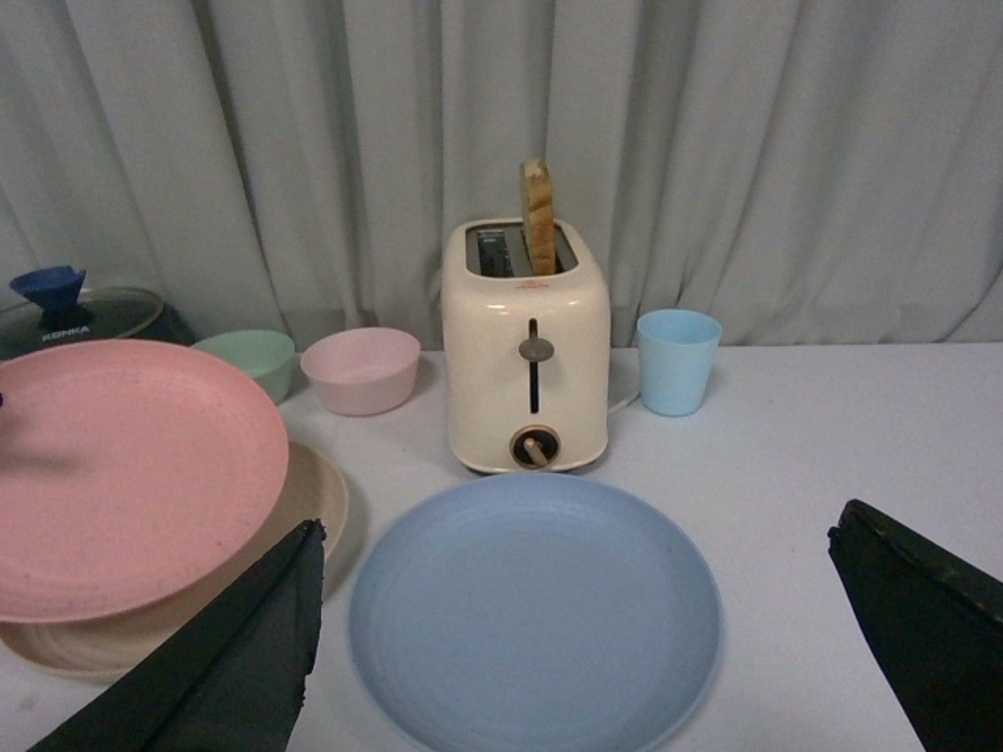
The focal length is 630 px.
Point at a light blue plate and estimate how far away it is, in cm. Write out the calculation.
Location: (533, 611)
Edge pixels: (350, 612), (720, 612)
Size in pixels = 720 - 350 = 370 px
True size ~ 22.3 cm
Distance = focal length * true size / size in pixels = 630 * 22.3 / 370 = 38.0 cm
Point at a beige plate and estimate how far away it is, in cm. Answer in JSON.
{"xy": [322, 500], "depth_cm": 48.7}
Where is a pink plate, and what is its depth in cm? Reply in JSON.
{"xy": [124, 470], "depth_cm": 41.8}
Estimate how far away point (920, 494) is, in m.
0.497
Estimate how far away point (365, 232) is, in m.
0.631
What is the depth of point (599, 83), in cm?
54.0
